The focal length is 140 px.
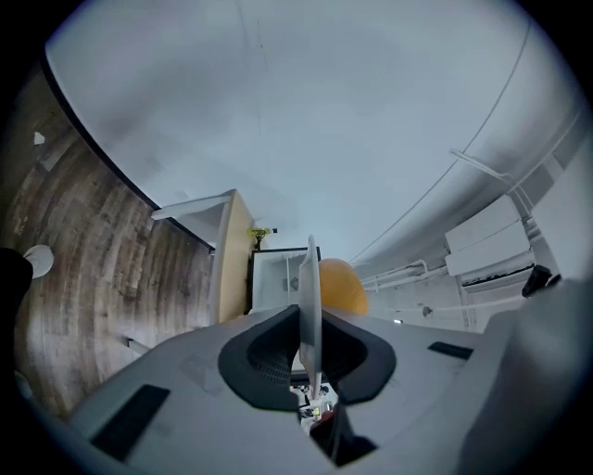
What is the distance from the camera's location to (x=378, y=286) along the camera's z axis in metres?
2.56

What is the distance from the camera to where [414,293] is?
2239 mm

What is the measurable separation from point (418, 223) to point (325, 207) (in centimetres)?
112.7

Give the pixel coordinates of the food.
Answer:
(340, 286)

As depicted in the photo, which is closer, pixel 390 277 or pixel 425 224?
pixel 425 224

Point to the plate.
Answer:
(309, 288)

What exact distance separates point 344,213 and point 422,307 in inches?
105.26

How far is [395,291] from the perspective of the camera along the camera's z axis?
9.321ft

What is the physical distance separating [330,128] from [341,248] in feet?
4.93

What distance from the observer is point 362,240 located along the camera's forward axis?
158.7 cm

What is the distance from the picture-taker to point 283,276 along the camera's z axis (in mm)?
960

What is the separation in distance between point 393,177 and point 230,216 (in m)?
0.92

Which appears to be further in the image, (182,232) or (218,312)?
(182,232)

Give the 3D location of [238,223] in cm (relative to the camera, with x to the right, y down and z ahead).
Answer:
(-34.2, -7.3, 74.5)

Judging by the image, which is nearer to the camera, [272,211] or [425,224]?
[272,211]

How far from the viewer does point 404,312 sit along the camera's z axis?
238.7 cm

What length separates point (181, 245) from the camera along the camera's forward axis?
3.326ft

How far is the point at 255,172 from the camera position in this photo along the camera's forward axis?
0.62 meters

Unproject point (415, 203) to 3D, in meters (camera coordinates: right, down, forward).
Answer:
(0.925, -0.260, 0.913)
